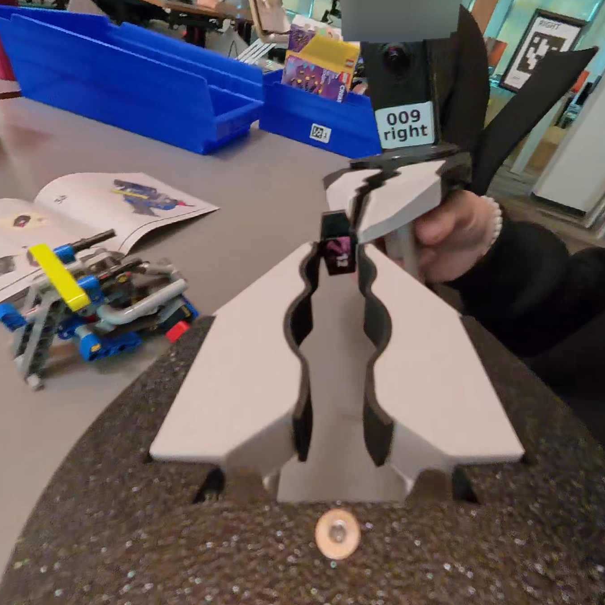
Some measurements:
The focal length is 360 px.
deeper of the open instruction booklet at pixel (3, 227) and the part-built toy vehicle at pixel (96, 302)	the open instruction booklet
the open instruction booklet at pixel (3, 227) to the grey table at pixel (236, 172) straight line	281 mm
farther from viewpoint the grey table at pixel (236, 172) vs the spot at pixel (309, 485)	the grey table at pixel (236, 172)
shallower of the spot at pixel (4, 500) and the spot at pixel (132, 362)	the spot at pixel (4, 500)
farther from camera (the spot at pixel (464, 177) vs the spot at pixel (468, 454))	the spot at pixel (464, 177)
